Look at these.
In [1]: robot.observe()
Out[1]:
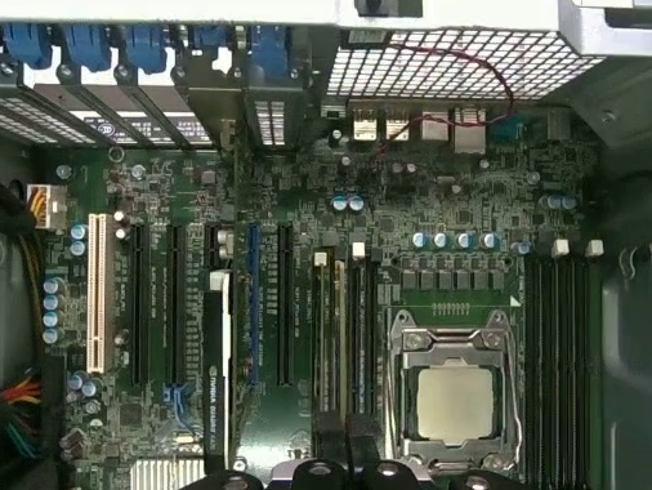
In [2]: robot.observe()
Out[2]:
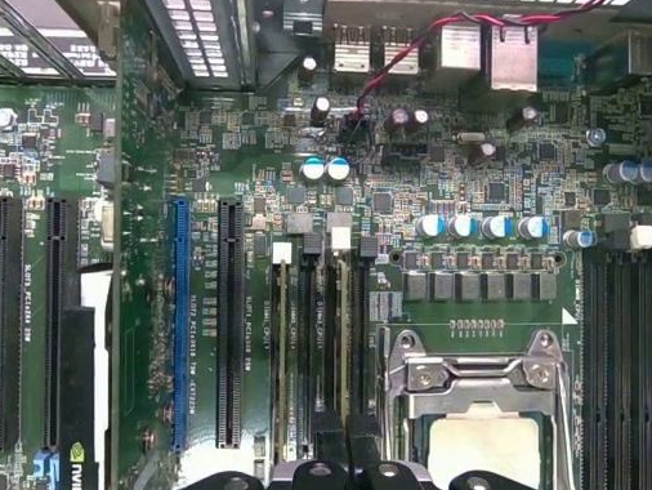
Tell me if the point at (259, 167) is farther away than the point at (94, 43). yes
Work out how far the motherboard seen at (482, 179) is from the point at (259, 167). approx 88mm
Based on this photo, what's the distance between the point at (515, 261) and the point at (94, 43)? Looks like 166mm.
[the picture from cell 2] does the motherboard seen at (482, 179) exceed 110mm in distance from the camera yes
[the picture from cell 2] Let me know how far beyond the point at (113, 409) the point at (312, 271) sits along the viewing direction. Something like 70mm.
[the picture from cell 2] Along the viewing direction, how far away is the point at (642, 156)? Maybe 212mm.
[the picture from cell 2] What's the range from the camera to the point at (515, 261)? Depth: 202mm.
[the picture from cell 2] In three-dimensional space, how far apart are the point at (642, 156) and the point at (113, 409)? About 216mm.
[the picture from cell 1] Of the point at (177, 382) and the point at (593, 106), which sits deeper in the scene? Farther: the point at (177, 382)
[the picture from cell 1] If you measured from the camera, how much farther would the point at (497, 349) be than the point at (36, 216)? Roughly 43mm.
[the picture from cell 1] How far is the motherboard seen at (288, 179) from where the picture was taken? Estimated at 293mm.
